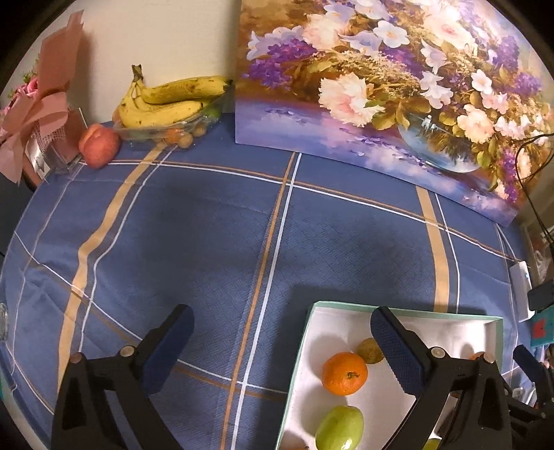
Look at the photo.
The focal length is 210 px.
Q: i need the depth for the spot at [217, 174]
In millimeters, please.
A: The spot at [217, 174] is at a depth of 260 millimeters.
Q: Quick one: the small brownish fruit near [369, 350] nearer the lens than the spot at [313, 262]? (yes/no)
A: yes
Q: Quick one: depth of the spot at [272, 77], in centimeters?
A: Seen from the camera, the spot at [272, 77] lies at a depth of 21.1 centimeters.
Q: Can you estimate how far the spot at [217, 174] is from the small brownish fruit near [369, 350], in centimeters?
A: Measured point to point, the small brownish fruit near [369, 350] and the spot at [217, 174] are 26.3 centimeters apart.
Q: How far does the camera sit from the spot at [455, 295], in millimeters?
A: Measured from the camera, the spot at [455, 295] is 195 millimeters away.
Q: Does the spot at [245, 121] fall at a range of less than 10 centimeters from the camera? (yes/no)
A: no
